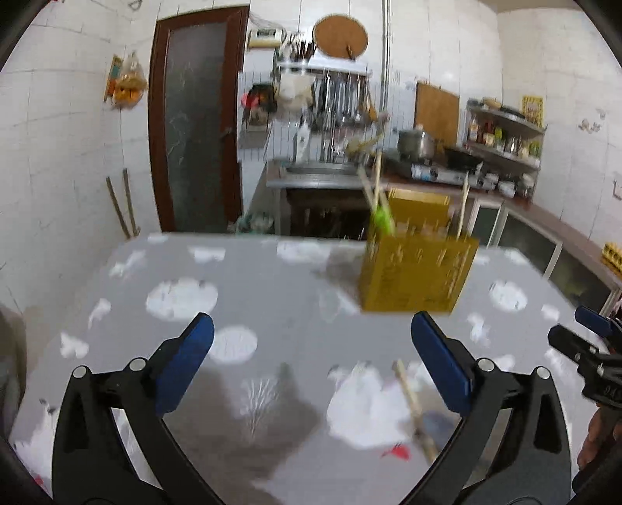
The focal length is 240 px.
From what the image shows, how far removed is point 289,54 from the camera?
3.564ft

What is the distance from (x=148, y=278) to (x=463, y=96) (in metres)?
2.259

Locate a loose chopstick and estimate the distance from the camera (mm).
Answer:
(412, 404), 201 mm

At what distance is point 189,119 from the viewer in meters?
1.237

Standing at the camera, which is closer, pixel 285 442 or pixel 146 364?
pixel 146 364

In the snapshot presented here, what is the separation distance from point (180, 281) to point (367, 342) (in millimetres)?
306

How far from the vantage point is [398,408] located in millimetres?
199

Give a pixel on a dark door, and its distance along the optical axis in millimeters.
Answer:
[194, 128], 1278 millimeters

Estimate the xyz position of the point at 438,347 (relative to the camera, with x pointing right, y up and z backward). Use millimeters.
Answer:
(51, -40, -81)

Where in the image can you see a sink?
(319,171)

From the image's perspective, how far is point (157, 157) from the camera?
4.259 ft

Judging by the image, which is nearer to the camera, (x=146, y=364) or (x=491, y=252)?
(x=146, y=364)

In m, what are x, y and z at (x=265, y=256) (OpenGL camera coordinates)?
(-0.084, -0.017, -0.439)

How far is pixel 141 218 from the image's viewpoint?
146.2 cm

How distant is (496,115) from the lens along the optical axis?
125.5cm

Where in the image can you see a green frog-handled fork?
(383, 220)

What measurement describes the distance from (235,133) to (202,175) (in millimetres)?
359

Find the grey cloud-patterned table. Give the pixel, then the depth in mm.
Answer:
(272, 280), 384 mm

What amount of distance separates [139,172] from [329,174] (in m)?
1.305

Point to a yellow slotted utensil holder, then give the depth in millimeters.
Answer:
(416, 272), 297 millimeters

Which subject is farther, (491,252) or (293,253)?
(491,252)

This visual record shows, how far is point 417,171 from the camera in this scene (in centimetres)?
111.5

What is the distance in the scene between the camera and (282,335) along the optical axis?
288 mm
